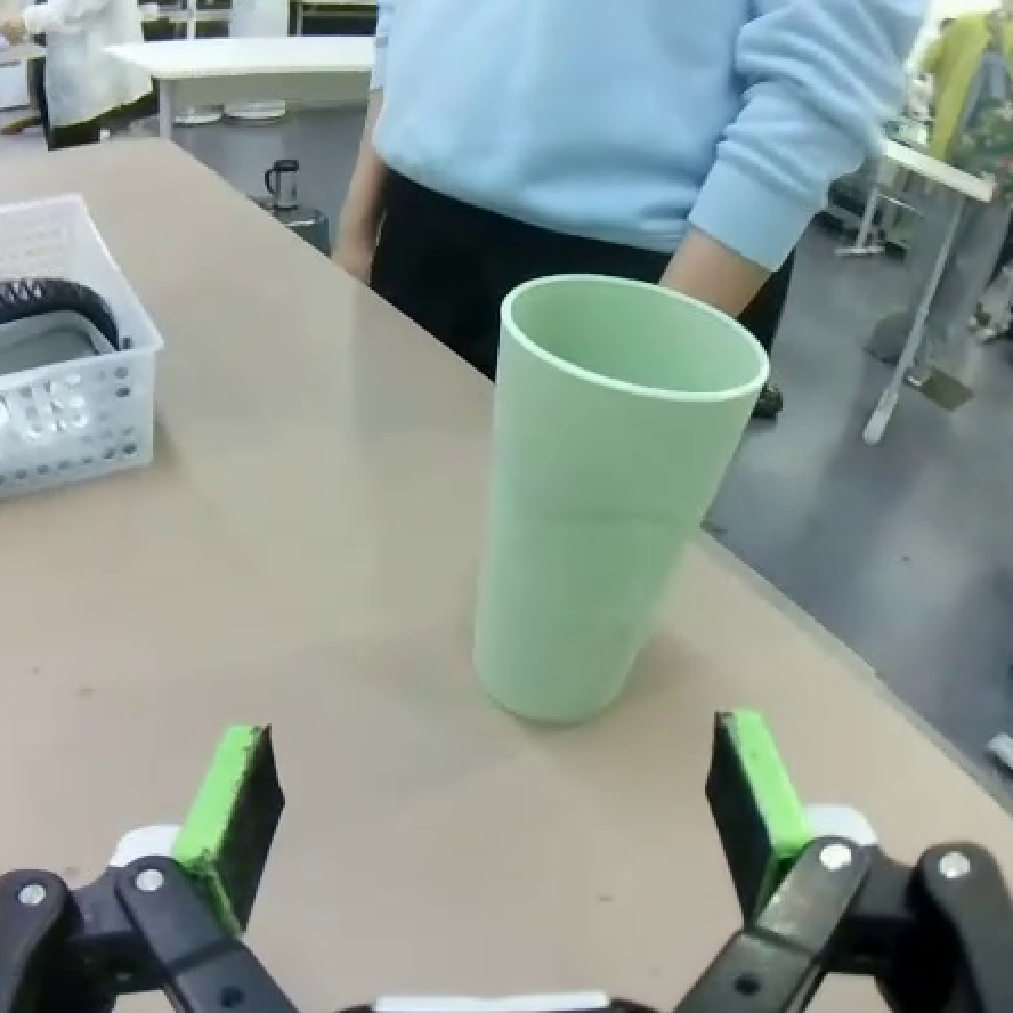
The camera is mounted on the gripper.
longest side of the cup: 0.165m
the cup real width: 0.074m
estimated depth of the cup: 0.246m
